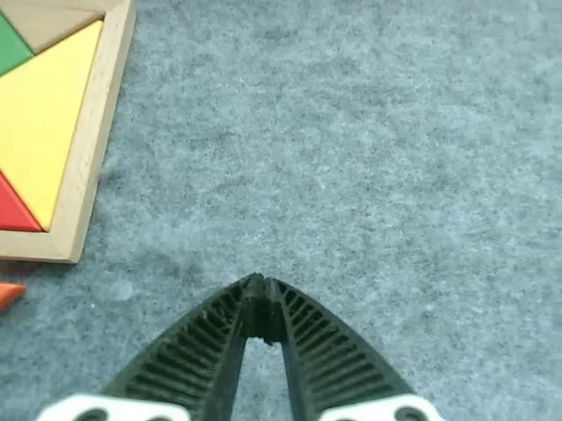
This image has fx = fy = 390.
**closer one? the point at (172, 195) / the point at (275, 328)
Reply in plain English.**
The nearer one is the point at (275, 328).

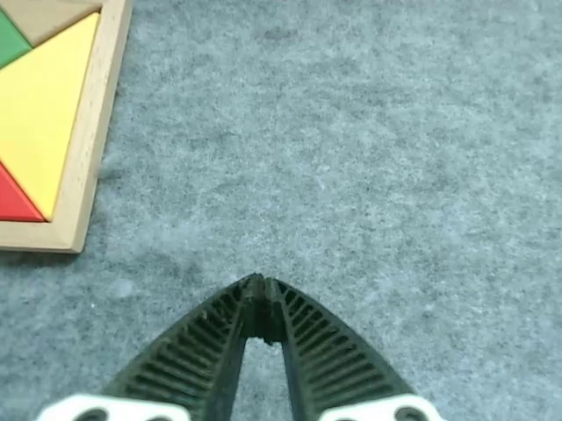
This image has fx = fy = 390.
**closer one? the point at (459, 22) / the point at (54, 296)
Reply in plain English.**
The nearer one is the point at (54, 296).

